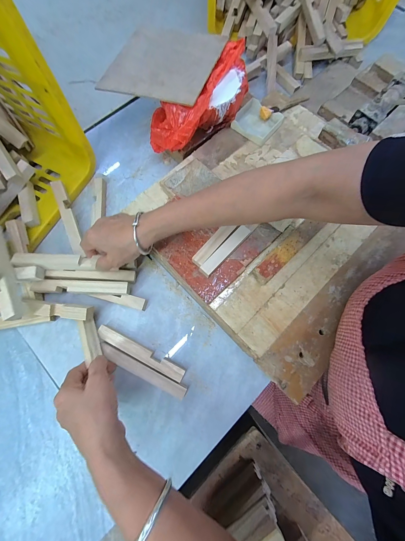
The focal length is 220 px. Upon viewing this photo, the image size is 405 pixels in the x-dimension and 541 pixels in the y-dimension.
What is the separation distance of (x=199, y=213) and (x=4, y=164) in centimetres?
34.5

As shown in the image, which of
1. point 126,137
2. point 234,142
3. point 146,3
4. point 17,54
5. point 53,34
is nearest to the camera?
point 17,54

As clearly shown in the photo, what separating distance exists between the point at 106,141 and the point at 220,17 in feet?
1.37

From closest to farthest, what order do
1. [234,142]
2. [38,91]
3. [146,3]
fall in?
[38,91] < [234,142] < [146,3]

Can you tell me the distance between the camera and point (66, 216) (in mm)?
393

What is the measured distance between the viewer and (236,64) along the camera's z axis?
39.0 cm

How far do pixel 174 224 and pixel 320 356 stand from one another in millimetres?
296

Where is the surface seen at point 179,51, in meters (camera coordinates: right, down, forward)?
(-0.042, -0.387, 0.394)

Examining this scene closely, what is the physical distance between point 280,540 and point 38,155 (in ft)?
2.35

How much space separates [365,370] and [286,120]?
454 mm

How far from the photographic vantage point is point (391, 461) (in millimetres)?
181

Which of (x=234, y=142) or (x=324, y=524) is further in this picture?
(x=324, y=524)

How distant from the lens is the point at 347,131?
40.0cm

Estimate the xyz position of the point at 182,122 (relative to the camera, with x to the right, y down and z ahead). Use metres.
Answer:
(-0.031, -0.235, 0.354)

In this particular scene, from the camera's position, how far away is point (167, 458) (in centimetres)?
32.0

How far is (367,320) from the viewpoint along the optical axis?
21.8 centimetres

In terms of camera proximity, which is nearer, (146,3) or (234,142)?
(234,142)

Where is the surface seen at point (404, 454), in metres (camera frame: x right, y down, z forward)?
(0.157, 0.142, 0.173)

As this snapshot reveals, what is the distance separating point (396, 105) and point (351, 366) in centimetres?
47.1

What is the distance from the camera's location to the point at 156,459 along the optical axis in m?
0.32

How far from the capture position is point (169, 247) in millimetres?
344

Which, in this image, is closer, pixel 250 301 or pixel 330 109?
pixel 250 301

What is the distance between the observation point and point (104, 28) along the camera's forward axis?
579 millimetres
